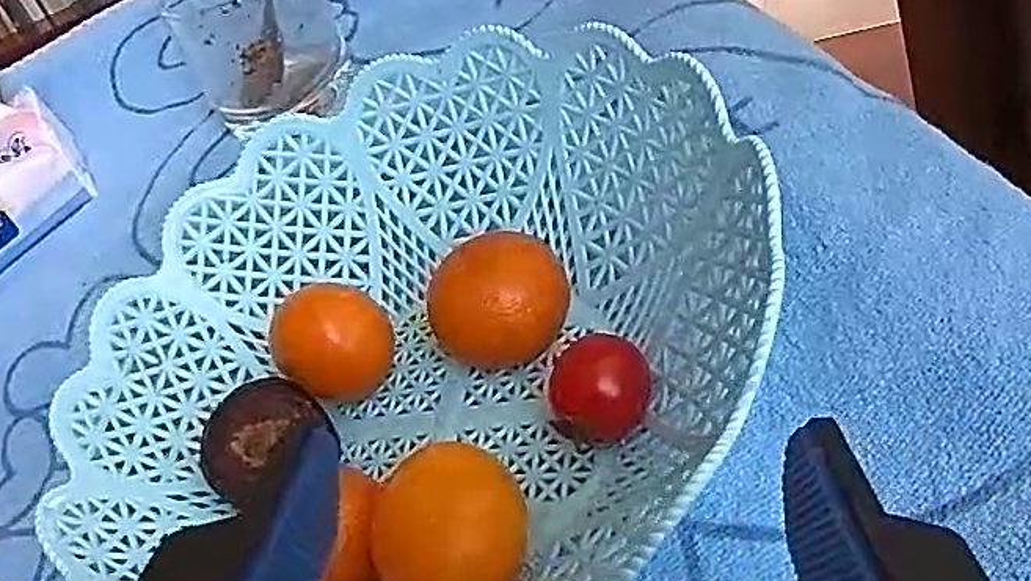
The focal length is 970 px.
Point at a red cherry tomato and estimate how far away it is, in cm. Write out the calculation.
Position in the image: (601, 383)
Opposite edges: (600, 333), (600, 445)
Size in the image = 445 − 333 = 112 px
True size ≈ 2.8 cm
Distance = focal length × true size ÷ size in the image = 970 × 2.8 ÷ 112 = 24.2 cm
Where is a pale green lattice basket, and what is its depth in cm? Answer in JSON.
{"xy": [499, 127], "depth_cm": 30.6}
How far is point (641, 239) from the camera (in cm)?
27.1
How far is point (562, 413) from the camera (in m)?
0.23
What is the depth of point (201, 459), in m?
0.26
